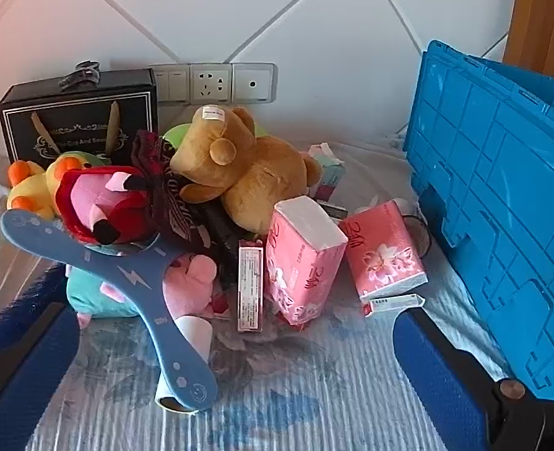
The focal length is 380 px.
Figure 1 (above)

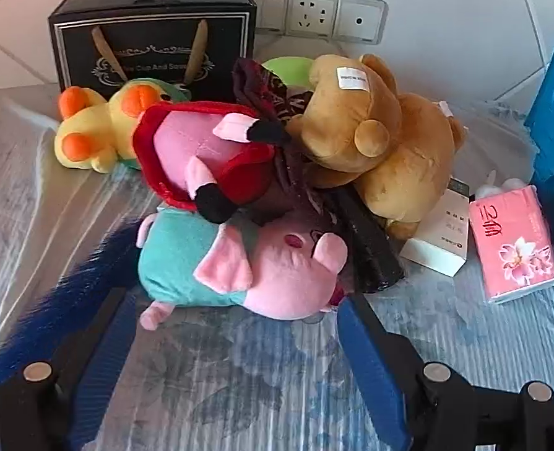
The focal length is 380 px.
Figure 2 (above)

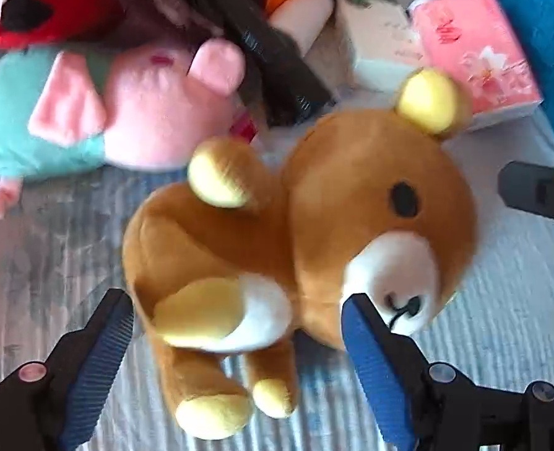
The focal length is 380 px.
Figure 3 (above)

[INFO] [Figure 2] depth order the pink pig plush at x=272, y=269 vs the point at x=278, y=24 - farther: The point at x=278, y=24
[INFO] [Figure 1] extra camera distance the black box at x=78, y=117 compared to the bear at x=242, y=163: 12.2 centimetres
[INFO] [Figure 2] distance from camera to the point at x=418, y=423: 6.9 centimetres
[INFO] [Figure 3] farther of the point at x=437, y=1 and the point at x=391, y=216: The point at x=437, y=1
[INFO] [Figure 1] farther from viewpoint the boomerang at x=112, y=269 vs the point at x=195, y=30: The point at x=195, y=30
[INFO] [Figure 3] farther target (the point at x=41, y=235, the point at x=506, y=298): The point at x=506, y=298
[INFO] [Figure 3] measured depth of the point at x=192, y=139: 20.5 centimetres
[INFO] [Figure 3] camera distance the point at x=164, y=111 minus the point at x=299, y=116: -8.6 centimetres
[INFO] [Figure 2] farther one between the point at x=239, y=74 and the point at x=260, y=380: The point at x=239, y=74
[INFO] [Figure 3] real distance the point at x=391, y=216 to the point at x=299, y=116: 14.4 centimetres
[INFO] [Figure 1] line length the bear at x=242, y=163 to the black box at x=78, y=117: 33.3 centimetres
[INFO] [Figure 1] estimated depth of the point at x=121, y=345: 38.2 centimetres
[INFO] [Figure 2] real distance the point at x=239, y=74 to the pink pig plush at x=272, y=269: 20.2 centimetres
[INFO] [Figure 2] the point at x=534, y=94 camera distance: 66.5 centimetres
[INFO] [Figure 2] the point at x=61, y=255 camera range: 33.9 centimetres
